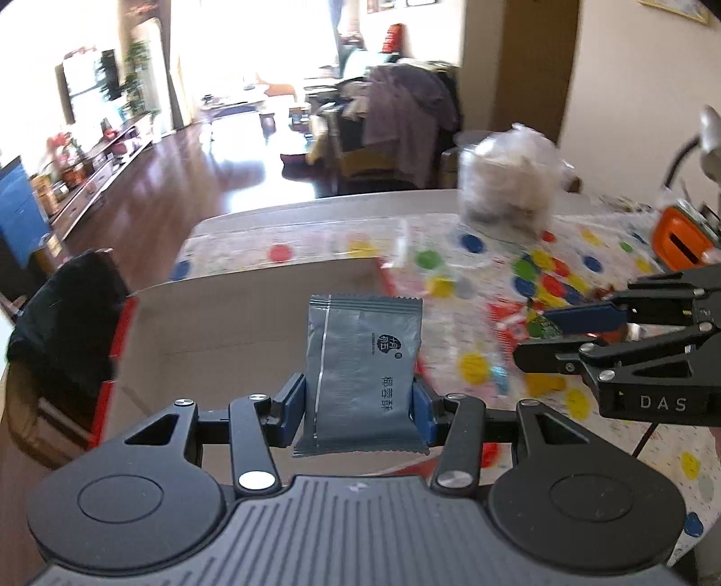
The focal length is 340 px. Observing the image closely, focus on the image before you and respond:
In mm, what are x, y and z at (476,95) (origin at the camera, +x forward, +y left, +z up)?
(1838, -797, 1358)

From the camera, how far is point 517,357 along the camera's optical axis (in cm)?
17.3

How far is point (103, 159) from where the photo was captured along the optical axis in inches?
88.11

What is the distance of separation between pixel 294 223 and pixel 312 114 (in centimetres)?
217.7

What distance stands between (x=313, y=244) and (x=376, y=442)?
443mm

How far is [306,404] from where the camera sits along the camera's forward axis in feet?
0.471

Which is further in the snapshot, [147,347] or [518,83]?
[518,83]

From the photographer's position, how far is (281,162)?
8.159 ft

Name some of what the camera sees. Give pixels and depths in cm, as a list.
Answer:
- table (563, 266): 51.3 cm
- grey-blue snack packet (363, 374): 15.0 cm
- open cardboard box (253, 325): 38.0 cm

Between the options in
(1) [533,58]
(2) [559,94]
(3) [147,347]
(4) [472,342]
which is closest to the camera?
(3) [147,347]

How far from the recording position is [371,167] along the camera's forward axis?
1985 millimetres

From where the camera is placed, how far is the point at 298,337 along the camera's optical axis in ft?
1.328

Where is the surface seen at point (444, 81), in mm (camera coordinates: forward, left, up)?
(1725, -542, 1360)

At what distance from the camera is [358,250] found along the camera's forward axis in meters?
0.534

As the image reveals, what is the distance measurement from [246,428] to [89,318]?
24.95 inches

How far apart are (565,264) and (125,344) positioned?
25.82 inches

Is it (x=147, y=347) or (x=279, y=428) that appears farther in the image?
(x=147, y=347)

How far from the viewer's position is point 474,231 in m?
0.576
